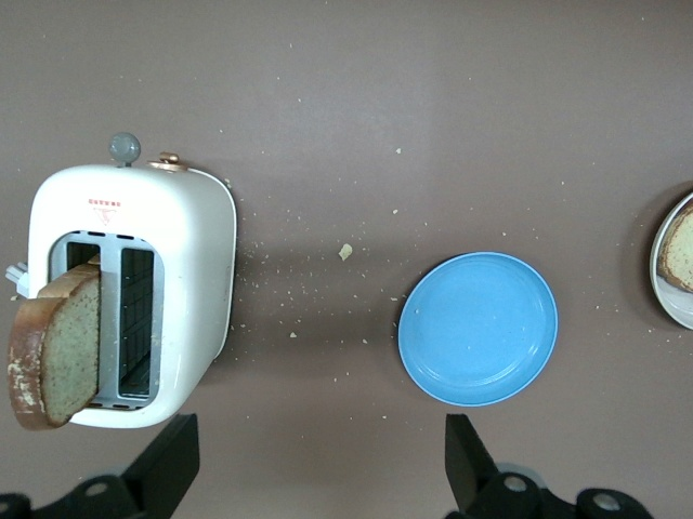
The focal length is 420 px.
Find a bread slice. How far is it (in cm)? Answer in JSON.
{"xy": [54, 337], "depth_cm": 27.9}
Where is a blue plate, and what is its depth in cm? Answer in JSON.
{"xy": [480, 319], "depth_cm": 52.9}
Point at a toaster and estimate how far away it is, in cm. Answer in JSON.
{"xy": [157, 221], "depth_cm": 32.4}
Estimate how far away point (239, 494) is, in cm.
56.2
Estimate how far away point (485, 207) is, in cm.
50.6
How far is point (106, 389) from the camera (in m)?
0.352
